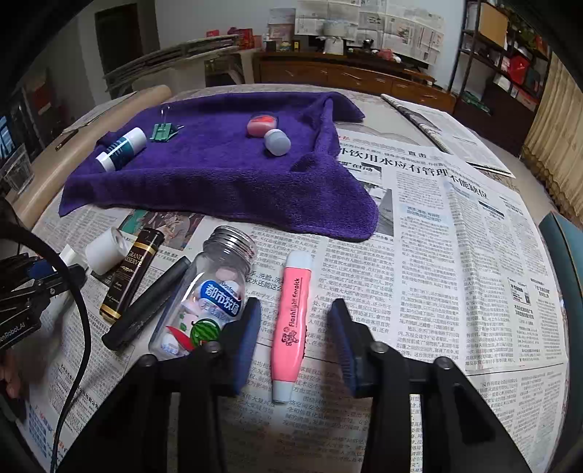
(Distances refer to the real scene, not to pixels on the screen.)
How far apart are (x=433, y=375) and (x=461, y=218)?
0.561 ft

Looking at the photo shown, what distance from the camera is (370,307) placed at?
0.128 metres

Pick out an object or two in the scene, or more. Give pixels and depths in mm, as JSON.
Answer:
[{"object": "pink pen", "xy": [293, 316], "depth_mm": 113}]

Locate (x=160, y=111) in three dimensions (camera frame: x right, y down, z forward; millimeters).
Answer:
(-234, -238, 283)

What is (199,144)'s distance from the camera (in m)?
0.231

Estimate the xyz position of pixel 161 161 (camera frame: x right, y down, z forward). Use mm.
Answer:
(-157, -103, 216)

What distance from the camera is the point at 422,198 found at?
18.6 centimetres

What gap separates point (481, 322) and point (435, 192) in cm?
13.6

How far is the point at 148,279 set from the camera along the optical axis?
0.135 m

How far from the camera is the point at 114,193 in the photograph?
16.6 cm

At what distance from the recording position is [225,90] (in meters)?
0.409

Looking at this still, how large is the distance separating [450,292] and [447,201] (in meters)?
0.102

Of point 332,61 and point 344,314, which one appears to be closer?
point 344,314

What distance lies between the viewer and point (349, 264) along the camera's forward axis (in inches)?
5.73

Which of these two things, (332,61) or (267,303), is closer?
(267,303)

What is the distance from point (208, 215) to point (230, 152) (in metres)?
0.091

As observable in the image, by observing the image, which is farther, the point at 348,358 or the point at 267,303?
the point at 267,303

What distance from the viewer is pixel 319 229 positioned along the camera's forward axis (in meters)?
0.157
